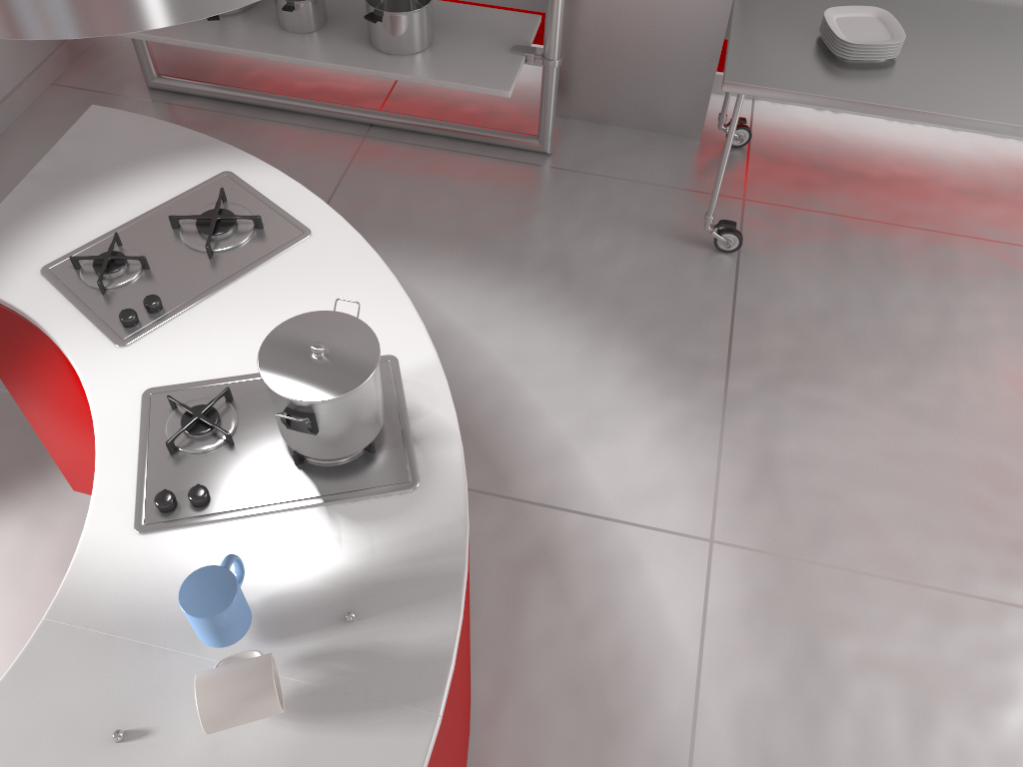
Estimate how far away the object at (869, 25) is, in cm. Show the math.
Opposite edges: (828, 25), (901, 25)
True size ~ 22.4 cm
Apparent size = 901 - 828 = 73 px
Focal length ~ 890 px
Distance = focal length * true size / apparent size = 890 * 22.4 / 73 = 273.1 cm
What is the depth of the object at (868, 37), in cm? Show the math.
Opposite edges: (824, 38), (902, 41)
True size ~ 24.4 cm
Apparent size = sqrt((902 - 824)**2 + (41 - 38)**2) = 78 px
Distance = focal length * true size / apparent size = 890 * 24.4 / 78 = 278.4 cm
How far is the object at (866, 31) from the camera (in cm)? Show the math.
Opposite edges: (837, 37), (891, 37)
True size ~ 16.8 cm
Apparent size = 891 - 837 = 54 px
Distance = focal length * true size / apparent size = 890 * 16.8 / 54 = 276.9 cm
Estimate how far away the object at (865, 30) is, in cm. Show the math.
Opposite edges: (835, 30), (903, 30)
True size ~ 20.9 cm
Apparent size = 903 - 835 = 68 px
Distance = focal length * true size / apparent size = 890 * 20.9 / 68 = 273.5 cm
